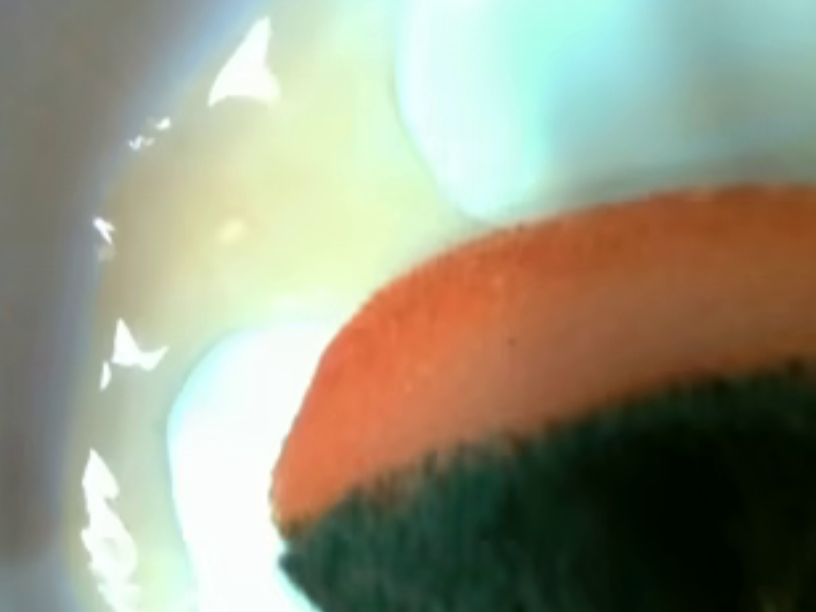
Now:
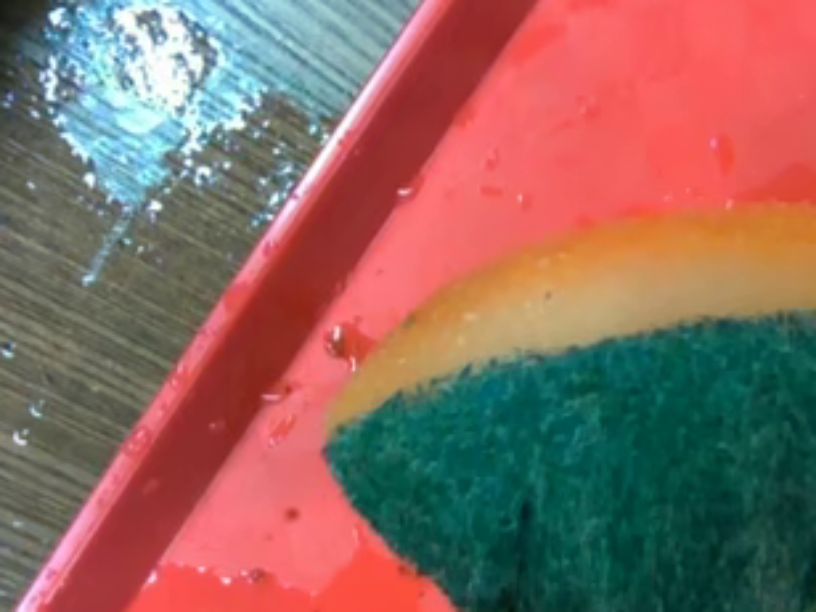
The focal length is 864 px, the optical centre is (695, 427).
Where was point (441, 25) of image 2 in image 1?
out of view
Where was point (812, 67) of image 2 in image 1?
out of view
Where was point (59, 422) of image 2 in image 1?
out of view
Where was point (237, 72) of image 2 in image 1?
out of view
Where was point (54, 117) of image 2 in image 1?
out of view
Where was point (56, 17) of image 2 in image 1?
out of view
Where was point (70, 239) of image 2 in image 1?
out of view
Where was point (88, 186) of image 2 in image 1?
out of view
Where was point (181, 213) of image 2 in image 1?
out of view
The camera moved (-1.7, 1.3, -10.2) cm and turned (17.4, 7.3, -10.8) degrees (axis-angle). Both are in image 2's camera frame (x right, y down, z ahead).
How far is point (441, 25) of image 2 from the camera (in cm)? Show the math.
Match in image 1: out of view, so can't triangulate
Depth by eye ≈ 15.8 cm
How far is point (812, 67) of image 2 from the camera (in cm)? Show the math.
Match in image 1: out of view, so can't triangulate
Depth by eye ≈ 18.3 cm
